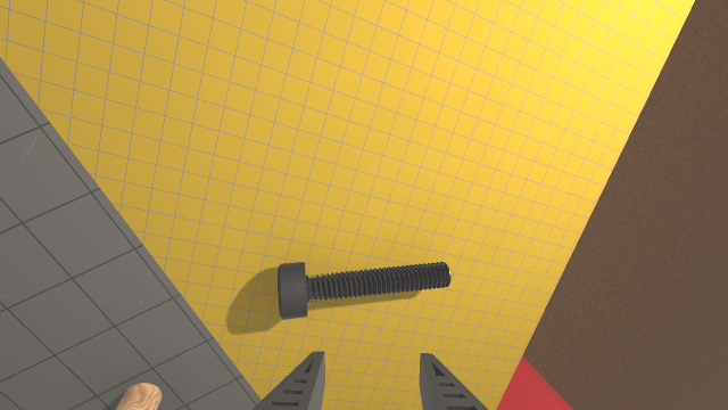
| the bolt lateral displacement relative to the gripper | Left by 15 mm |
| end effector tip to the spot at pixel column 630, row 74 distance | 301 mm |
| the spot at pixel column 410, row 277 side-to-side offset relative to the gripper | Right by 27 mm |
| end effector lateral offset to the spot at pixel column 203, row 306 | Left by 123 mm |
